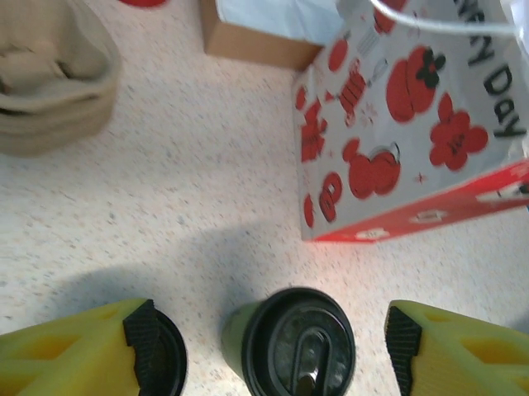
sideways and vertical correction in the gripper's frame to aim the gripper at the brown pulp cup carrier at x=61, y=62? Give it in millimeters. left by 174, then up by 53
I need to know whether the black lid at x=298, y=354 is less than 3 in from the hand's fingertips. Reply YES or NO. NO.
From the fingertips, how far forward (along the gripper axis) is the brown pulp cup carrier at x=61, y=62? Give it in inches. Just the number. 8.5
